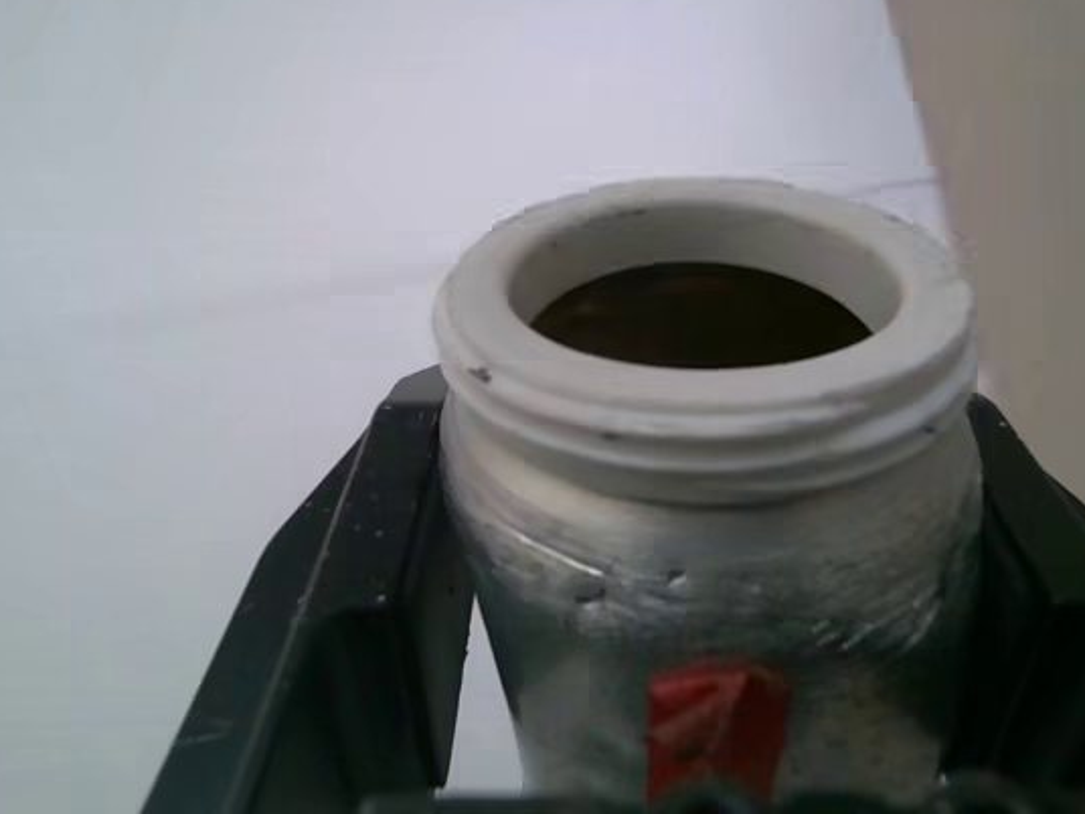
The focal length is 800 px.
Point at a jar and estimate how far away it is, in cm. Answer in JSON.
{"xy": [707, 448], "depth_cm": 5.2}
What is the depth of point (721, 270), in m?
0.074
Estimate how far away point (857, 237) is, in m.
0.066
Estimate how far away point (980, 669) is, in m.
0.068
